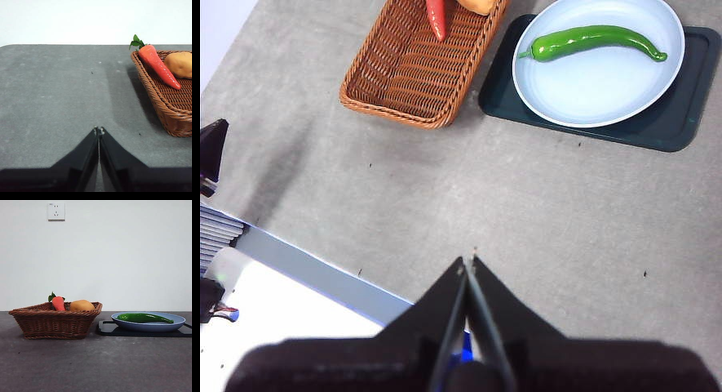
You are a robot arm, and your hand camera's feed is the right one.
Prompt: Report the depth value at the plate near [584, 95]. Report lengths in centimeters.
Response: 46.4 cm

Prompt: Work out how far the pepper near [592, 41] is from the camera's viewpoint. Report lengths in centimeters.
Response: 46.1 cm

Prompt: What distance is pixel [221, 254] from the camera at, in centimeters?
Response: 59.7 cm

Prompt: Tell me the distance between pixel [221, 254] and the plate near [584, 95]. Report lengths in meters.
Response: 0.602 m

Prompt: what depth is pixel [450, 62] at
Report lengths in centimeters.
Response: 54.8 cm

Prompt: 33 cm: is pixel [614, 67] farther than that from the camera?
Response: yes

